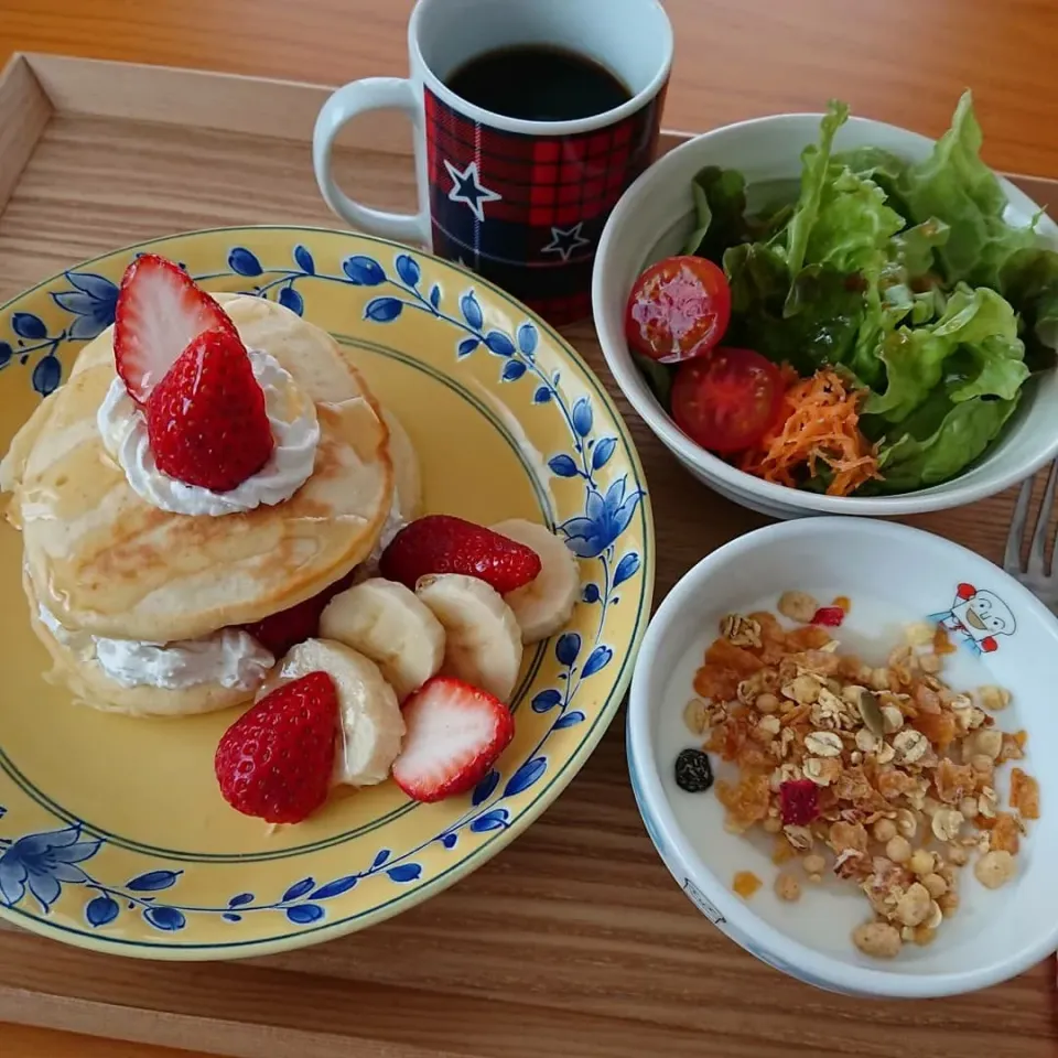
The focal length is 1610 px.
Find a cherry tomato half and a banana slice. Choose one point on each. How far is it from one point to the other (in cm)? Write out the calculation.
Cherry tomato half: at (727, 399), depth ≈ 45.5 cm
Banana slice: at (355, 708), depth ≈ 42.1 cm
Difference across the image ≈ 13.2 cm
Depth difference = 45.5 − 42.1 = 3.4 cm
Distance = √(difference across the image² + depth difference²) = √(13.2² + 3.4²) = 13.6 cm
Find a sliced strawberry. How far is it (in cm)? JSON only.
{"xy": [211, 416], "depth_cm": 41.1}
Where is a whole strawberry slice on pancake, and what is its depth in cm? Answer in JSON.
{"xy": [158, 321], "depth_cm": 43.5}
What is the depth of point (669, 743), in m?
0.434
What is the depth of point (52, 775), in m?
0.428
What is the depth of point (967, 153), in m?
0.469
